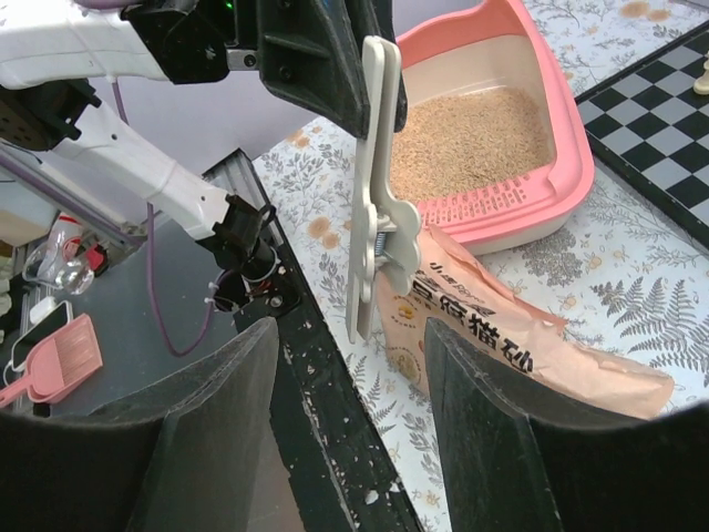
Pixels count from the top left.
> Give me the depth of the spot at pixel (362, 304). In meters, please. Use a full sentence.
In camera coordinates, the spot at pixel (362, 304) has a depth of 0.195 meters.
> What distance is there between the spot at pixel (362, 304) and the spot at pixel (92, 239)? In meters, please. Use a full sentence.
The 3D distance between the spot at pixel (362, 304) and the spot at pixel (92, 239) comes to 0.901 meters.
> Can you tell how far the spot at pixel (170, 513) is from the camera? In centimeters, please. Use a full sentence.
Seen from the camera, the spot at pixel (170, 513) lies at a depth of 6.9 centimeters.
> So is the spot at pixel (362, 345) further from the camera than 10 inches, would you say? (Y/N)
Y
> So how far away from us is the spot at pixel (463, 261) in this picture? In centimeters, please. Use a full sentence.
The spot at pixel (463, 261) has a depth from the camera of 44.3 centimeters.
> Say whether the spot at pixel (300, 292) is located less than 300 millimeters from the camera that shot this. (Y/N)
N
